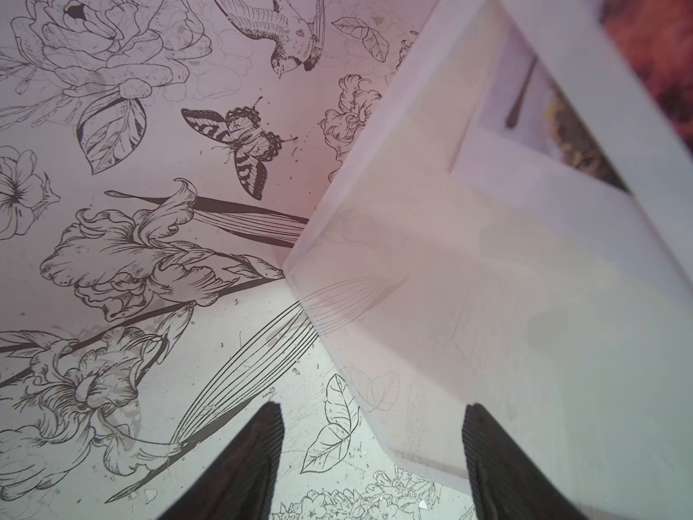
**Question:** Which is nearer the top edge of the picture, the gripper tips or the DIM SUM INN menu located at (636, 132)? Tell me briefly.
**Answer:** The DIM SUM INN menu located at (636, 132) is closer to the top edge than the gripper tips.

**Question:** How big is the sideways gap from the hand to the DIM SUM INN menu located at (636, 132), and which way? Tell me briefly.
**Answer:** Roughly 2.0 inches to the right for the DIM SUM INN menu located at (636, 132).

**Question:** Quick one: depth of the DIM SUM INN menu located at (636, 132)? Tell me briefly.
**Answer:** 2.2 inches, roughly.

